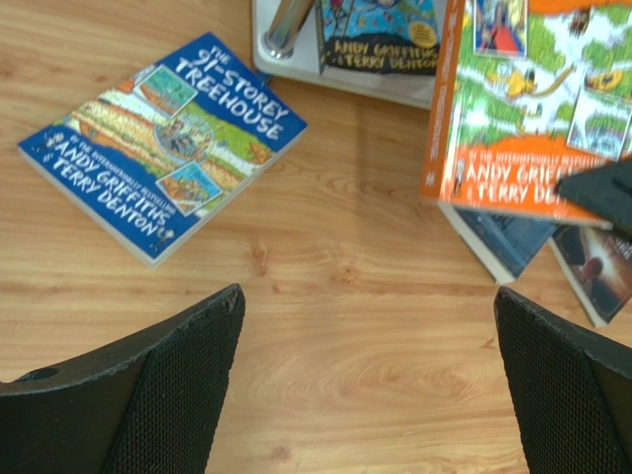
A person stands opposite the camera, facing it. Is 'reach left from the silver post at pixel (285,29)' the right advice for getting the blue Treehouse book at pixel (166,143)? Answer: no
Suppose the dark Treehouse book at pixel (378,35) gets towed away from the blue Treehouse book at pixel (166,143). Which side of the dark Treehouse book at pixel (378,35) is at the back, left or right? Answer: left
